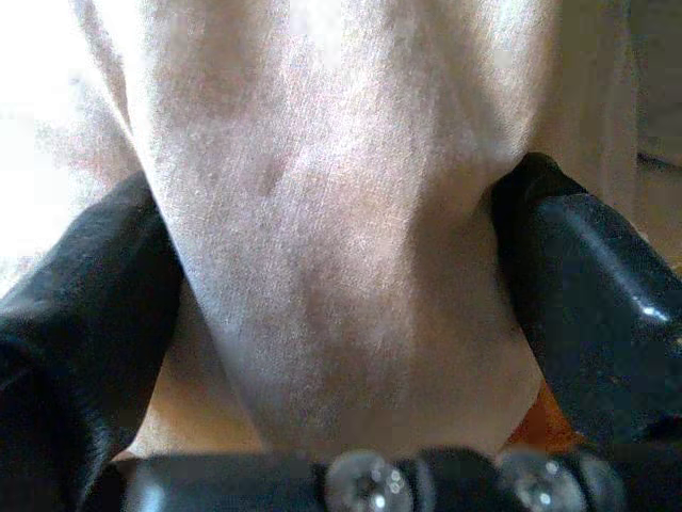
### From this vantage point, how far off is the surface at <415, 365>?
0.073 m.

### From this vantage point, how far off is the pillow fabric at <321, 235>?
0.065 m.

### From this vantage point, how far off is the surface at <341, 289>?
0.066 m.

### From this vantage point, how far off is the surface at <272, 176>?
0.064 m.

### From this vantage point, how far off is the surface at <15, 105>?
0.084 m.

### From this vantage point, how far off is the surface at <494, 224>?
0.082 m.

